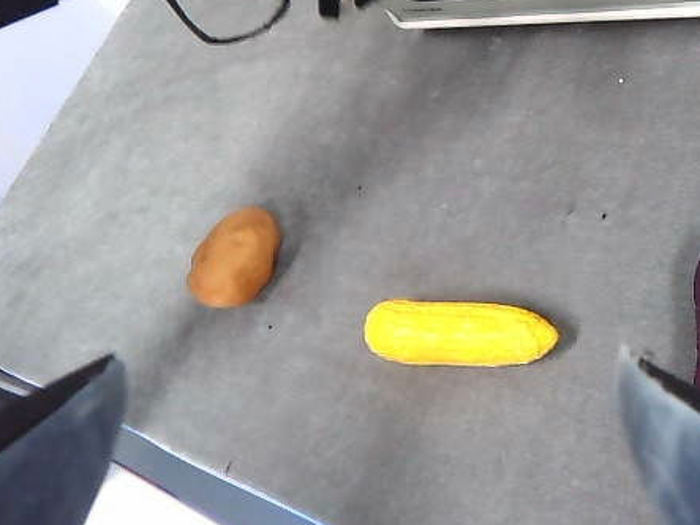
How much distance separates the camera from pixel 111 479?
0.611m

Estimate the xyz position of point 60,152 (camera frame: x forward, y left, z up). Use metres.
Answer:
(0.905, 0.360, 0.138)

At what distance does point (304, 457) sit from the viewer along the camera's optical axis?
519 millimetres

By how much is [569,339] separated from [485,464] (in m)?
0.094

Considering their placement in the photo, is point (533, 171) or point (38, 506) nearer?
point (38, 506)

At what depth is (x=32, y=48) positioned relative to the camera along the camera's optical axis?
1522 mm

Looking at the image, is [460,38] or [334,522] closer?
[334,522]

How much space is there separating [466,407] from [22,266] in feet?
1.914

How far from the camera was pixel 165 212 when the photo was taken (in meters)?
0.737

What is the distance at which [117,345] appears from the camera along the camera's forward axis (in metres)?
0.684

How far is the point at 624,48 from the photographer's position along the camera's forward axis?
525 mm

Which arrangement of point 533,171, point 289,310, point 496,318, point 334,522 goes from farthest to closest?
point 289,310 → point 533,171 → point 334,522 → point 496,318

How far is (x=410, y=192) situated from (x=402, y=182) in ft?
0.045

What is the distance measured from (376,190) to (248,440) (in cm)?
22.4

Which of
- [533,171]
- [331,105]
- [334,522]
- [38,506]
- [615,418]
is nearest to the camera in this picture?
[38,506]

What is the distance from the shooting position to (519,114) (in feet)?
1.810

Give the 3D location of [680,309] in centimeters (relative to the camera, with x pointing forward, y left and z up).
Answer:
(42.3, -19.8, -2.8)

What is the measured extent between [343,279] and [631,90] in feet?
0.851

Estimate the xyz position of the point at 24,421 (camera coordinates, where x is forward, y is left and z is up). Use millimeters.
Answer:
(102, 45, -22)

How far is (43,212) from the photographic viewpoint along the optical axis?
862 mm

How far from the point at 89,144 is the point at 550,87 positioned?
0.577 metres

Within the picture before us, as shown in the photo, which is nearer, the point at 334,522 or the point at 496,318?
the point at 496,318

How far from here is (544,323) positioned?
438 millimetres
